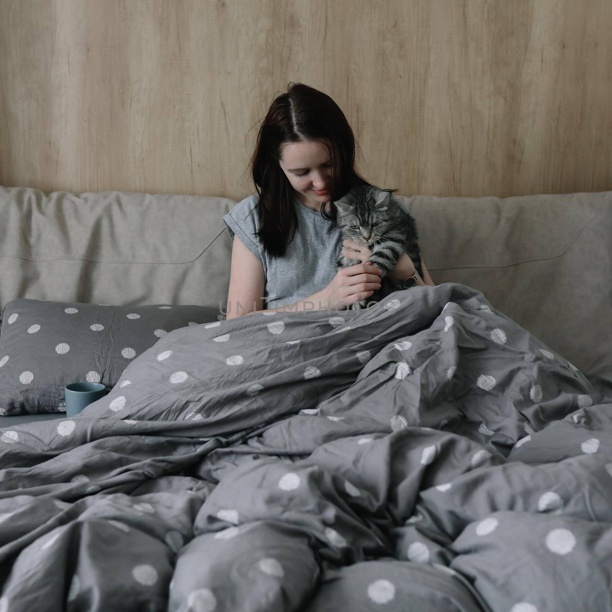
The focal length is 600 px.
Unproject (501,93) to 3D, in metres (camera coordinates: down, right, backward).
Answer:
(-0.77, 0.71, -2.17)

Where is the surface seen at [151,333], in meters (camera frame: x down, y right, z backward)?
(0.07, -0.40, -1.56)

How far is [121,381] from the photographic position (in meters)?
1.25

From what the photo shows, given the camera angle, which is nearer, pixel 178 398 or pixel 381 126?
pixel 178 398

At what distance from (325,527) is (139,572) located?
224 millimetres

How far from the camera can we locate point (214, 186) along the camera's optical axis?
2.17 meters

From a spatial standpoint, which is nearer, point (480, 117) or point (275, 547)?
point (275, 547)

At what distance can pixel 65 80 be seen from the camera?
2.07 m

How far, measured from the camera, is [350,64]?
6.95 feet

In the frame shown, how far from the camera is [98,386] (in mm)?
1379

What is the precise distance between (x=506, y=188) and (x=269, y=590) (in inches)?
77.2

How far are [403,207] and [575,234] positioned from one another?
568mm

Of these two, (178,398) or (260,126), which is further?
(260,126)

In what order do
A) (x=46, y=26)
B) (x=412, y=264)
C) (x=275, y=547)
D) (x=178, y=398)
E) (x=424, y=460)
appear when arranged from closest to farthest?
(x=275, y=547), (x=424, y=460), (x=178, y=398), (x=412, y=264), (x=46, y=26)

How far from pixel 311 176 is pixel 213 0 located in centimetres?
93

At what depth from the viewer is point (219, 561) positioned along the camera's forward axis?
638 millimetres

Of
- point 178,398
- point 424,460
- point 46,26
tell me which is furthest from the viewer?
point 46,26

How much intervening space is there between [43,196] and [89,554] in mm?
1559

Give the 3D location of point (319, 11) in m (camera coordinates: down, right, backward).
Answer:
(-1.03, 0.05, -2.08)

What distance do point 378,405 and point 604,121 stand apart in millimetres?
1737

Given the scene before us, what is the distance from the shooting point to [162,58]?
2.07 meters

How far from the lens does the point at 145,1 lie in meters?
2.04

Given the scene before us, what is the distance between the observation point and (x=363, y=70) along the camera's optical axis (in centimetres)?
212
